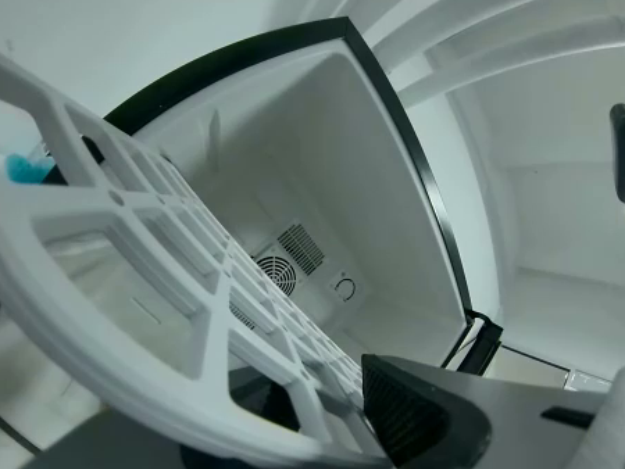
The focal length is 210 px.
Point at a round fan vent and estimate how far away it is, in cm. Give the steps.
Location: (281, 272)
Edges: (266, 256), (294, 285)
Size in pixels = sqrt((294 - 266)**2 + (285 - 256)**2) = 40 px
Physical size ~ 6.7 cm
Distance = focal length * physical size / size in pixels = 210 * 6.7 / 40 = 35.2 cm
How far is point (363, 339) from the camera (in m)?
0.350
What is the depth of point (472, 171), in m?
1.262
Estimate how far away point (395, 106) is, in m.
0.149
